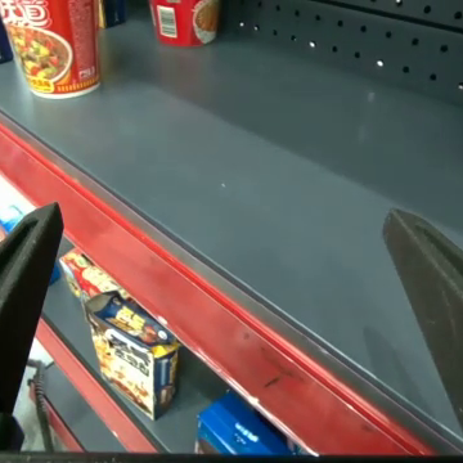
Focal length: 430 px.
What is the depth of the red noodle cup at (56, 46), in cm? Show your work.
True span ~ 6.9 cm
Endpoints: (13, 49), (95, 45)
Apparent span = sqrt((95 - 13)**2 + (49 - 45)**2) = 82 px
Depth = focal length * true span / apparent span = 430 * 6.9 / 82 = 36.2 cm
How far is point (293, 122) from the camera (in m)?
0.358
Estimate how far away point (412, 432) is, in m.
0.188
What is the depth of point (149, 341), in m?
0.497
